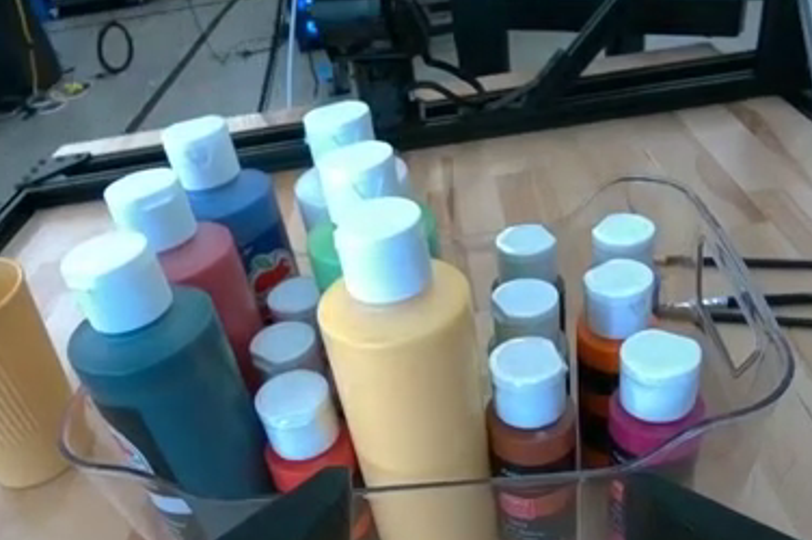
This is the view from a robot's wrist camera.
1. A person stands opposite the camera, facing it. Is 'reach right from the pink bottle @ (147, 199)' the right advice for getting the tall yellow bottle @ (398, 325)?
no
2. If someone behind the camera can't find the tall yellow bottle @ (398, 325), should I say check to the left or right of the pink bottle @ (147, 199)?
right
